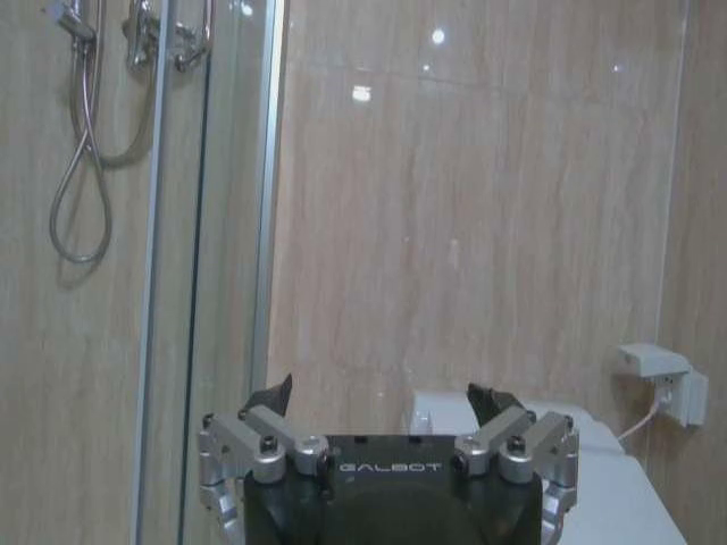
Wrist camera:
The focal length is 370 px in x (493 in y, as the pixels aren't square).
<question>Is it the surface at (343, 124) or the lid at (618, 500) that's farther from the camera? Tell me briefly.</question>
<answer>the surface at (343, 124)</answer>
<question>How far away does the surface at (431, 327) sit from the point where this was shot? Tell me briefly.</question>
<answer>The depth is 97.1 cm.</answer>
<question>Taking 50 cm as the threshold, is the surface at (525, 321) beyond it from the camera? Write 1 for yes and 0 for no.</question>
<answer>1</answer>
<question>Report the depth value at the surface at (100, 77). Tell me briefly.</question>
<answer>That's 89.0 cm.</answer>
<question>What distance is the surface at (367, 351) from the camera at? Tell me briefly.</question>
<answer>Close to 95.7 cm.</answer>
<question>Could you tell me how far apart the lid at (618, 500) and the surface at (367, 351) really are? Tell me briefly.</question>
<answer>Roughly 56.0 cm.</answer>
